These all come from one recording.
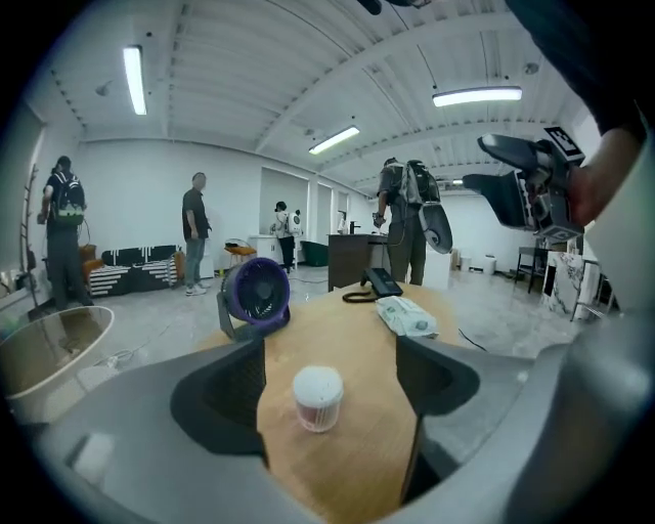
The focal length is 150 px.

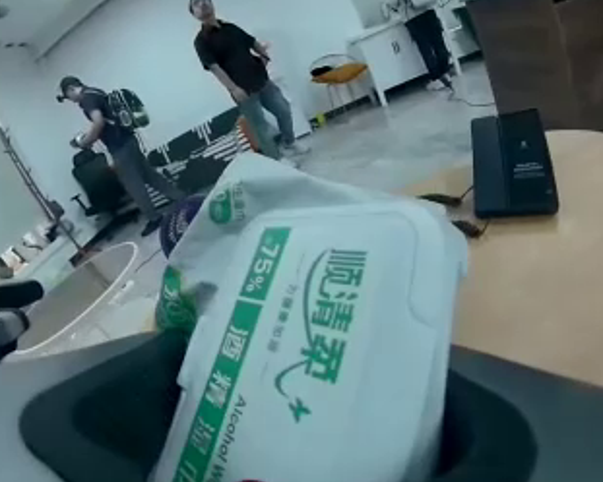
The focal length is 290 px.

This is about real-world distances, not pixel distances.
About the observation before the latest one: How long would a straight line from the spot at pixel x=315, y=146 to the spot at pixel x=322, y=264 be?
2.71 m
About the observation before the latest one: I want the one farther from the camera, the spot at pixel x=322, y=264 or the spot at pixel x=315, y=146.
the spot at pixel x=322, y=264
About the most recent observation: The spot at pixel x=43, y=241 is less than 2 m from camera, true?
no
